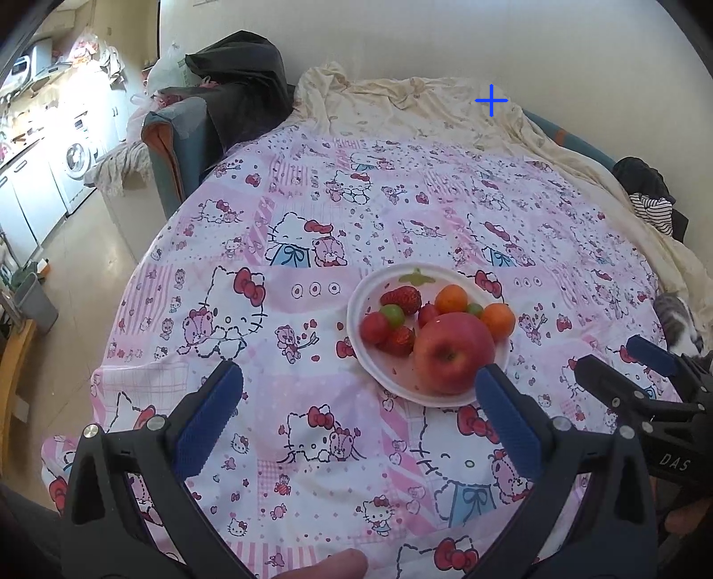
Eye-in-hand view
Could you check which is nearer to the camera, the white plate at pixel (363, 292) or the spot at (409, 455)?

spot at (409, 455)

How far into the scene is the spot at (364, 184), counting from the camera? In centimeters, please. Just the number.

53.2

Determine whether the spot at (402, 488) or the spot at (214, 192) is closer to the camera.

spot at (402, 488)

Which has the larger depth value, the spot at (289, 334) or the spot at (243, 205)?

spot at (243, 205)

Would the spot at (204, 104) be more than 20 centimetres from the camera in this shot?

Yes

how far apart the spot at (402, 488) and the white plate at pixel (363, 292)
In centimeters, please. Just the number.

22.0

